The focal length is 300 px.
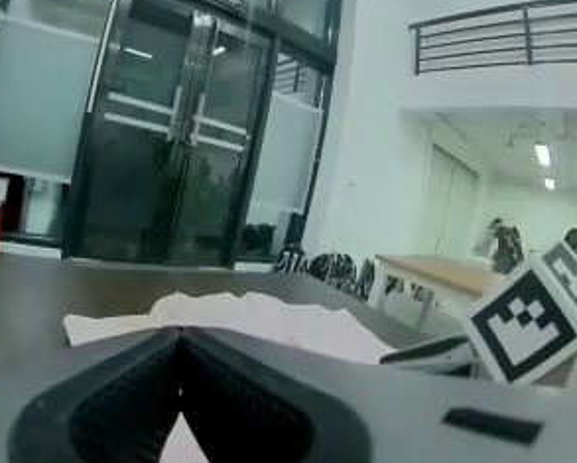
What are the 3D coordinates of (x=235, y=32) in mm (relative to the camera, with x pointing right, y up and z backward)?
(-389, 1889, -2458)

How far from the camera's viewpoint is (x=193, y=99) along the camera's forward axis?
7.781 ft

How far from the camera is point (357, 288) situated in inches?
135.71

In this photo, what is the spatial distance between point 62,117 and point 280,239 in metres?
2.695

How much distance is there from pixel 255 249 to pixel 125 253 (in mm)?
1481

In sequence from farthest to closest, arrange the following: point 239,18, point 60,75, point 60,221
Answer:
1. point 239,18
2. point 60,221
3. point 60,75

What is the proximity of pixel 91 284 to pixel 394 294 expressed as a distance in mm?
3871

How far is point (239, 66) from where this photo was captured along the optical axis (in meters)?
2.587

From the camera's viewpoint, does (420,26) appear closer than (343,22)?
No

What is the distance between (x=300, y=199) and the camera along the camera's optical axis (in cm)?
360.1

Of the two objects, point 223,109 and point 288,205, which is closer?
point 223,109

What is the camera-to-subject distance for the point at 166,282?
53.6cm

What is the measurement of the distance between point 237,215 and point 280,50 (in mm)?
1833

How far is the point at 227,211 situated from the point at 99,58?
185.2 cm

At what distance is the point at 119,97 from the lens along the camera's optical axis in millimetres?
1932

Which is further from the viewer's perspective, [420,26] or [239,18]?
[420,26]

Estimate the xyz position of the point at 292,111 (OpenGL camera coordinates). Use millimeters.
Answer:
(94, 1298, -3191)

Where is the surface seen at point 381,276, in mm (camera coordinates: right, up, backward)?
(466, -228, -1595)

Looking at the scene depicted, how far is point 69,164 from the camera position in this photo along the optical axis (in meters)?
1.846

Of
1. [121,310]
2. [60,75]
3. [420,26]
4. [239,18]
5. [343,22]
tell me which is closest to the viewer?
[121,310]

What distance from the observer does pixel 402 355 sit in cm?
29.4

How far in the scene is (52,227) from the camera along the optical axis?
1895 millimetres

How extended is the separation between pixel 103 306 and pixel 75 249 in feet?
7.131
